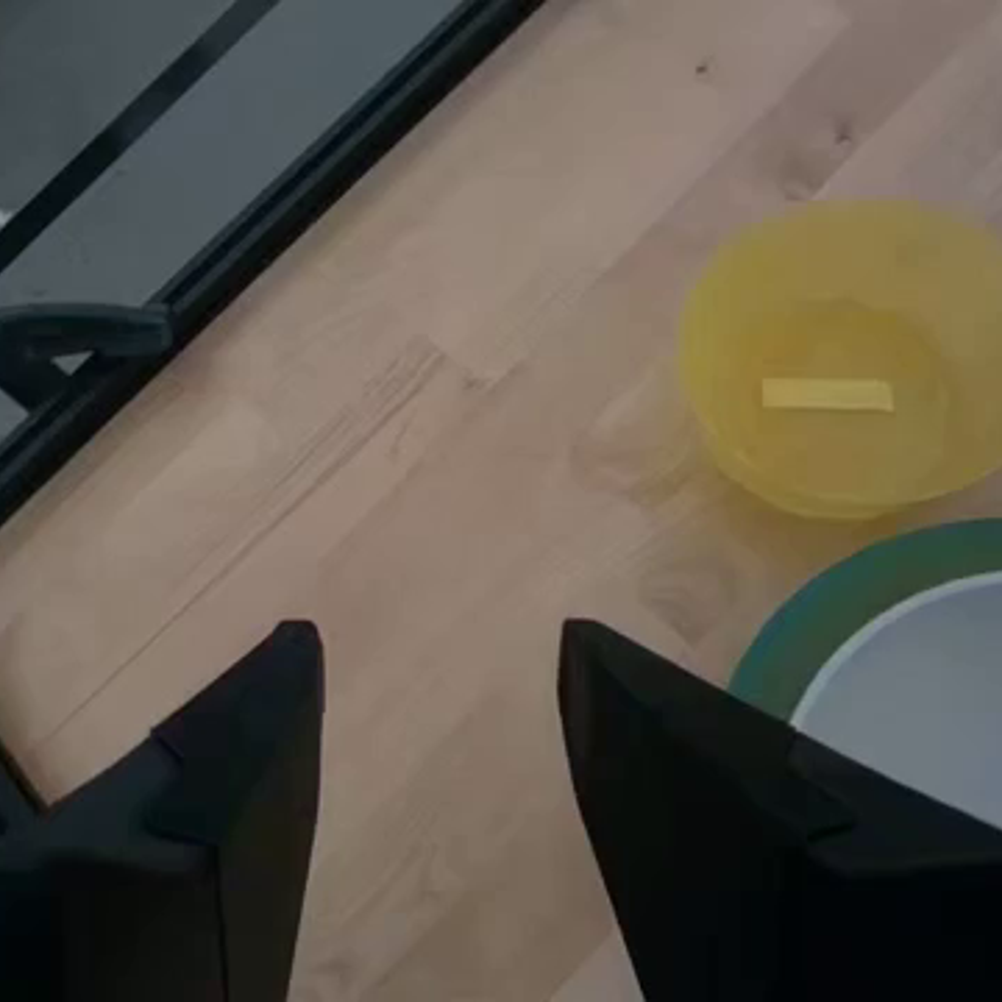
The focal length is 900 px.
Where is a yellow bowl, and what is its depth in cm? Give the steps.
Location: (872, 329)
Opposite edges: (869, 204), (869, 516)
Span in pixels = 516 - 204 = 312 px
Real span ~ 11.3 cm
Distance = focal length * real span / span in pixels = 900 * 11.3 / 312 = 32.6 cm
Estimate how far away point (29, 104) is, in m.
1.610
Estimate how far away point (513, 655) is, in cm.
34.6
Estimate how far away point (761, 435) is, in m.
0.348
